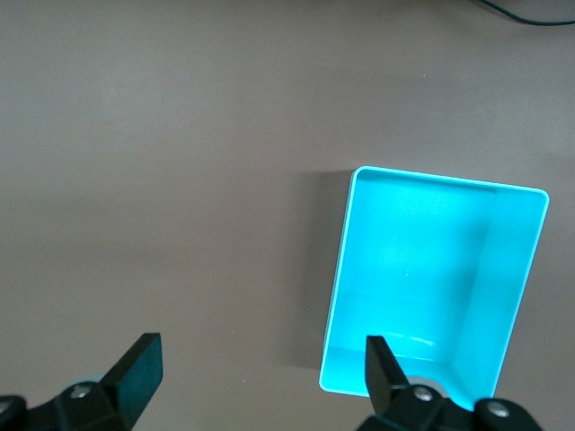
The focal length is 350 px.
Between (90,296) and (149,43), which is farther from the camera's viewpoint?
(90,296)

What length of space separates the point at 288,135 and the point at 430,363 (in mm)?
440

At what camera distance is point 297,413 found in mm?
618

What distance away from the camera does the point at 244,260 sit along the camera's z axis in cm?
56.7

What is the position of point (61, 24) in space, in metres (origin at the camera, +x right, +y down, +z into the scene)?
(-0.338, -0.285, 0.511)

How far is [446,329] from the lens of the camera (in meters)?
0.57

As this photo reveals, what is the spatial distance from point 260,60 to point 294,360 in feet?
1.60

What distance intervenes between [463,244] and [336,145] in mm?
251

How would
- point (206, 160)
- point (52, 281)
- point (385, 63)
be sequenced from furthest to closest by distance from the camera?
point (52, 281), point (206, 160), point (385, 63)

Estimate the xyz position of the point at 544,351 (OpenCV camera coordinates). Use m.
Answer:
(0.419, 0.222, 0.567)

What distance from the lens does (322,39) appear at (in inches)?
19.44

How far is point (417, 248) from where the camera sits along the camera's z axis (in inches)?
21.45

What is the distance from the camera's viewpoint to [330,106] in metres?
0.51

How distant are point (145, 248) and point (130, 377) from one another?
19.17 inches

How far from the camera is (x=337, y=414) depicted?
2.012 ft

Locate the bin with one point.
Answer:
(342, 269)

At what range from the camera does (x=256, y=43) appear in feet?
1.64

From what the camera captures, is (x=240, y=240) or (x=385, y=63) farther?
(x=240, y=240)
